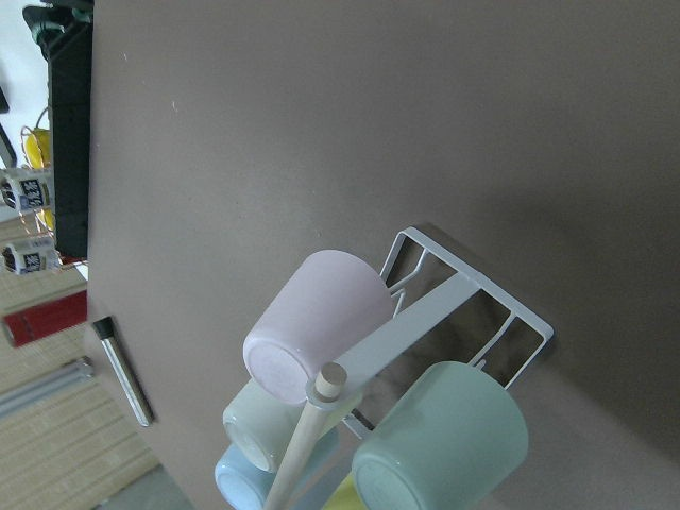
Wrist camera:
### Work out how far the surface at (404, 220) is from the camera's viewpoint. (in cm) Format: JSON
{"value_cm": 39.4}

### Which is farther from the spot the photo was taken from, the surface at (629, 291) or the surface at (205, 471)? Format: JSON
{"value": "surface at (205, 471)"}

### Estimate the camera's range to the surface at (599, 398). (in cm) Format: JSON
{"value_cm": 33.2}

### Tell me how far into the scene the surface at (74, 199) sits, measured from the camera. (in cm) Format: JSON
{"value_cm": 76.4}

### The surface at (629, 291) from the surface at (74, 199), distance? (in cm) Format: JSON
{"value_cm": 75.6}

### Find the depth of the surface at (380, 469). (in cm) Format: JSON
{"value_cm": 25.5}

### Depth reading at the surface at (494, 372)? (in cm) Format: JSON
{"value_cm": 38.0}

